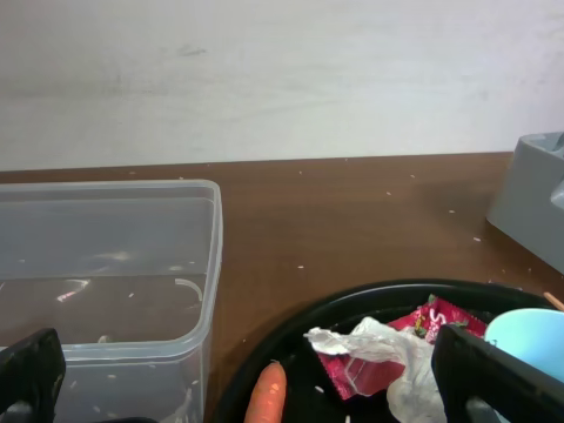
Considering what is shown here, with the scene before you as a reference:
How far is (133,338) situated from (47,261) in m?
0.129

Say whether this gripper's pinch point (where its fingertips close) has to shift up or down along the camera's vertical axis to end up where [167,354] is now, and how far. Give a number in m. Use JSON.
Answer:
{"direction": "down", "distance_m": 0.035}

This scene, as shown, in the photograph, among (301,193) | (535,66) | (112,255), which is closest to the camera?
(112,255)

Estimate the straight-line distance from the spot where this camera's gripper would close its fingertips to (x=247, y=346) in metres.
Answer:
0.223

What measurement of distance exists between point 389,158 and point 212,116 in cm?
29.7

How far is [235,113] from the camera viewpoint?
1.899 ft

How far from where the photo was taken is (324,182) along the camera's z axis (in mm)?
559

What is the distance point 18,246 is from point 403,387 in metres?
0.349

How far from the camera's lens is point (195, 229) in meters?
0.345

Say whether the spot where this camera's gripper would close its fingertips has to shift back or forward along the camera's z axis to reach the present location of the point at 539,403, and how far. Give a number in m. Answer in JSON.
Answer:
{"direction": "back", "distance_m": 0.029}

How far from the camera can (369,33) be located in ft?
1.803

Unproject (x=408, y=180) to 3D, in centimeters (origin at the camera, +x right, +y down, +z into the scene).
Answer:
(18.3, -4.5, 57.2)

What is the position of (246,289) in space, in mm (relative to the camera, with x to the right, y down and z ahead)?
(-35, 74, 362)

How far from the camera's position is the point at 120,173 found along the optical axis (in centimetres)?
57.3

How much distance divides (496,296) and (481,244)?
0.114 meters

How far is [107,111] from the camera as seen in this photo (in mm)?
549

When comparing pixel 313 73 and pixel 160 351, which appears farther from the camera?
pixel 313 73

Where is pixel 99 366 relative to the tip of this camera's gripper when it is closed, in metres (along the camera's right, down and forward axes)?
(-0.080, 0.041, 0.084)

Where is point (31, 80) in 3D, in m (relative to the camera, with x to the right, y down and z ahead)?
(-0.356, -0.186, 0.512)

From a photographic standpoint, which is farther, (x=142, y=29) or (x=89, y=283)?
(x=142, y=29)

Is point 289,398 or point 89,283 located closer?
point 289,398

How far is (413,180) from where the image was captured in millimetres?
572

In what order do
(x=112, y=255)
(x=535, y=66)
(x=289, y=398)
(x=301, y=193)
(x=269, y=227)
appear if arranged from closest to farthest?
1. (x=289, y=398)
2. (x=112, y=255)
3. (x=269, y=227)
4. (x=301, y=193)
5. (x=535, y=66)

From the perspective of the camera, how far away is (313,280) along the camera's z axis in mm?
376

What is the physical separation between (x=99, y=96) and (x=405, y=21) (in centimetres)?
45.1

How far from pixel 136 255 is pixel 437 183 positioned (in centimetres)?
42.6

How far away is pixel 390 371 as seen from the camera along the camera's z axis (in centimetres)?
26.1
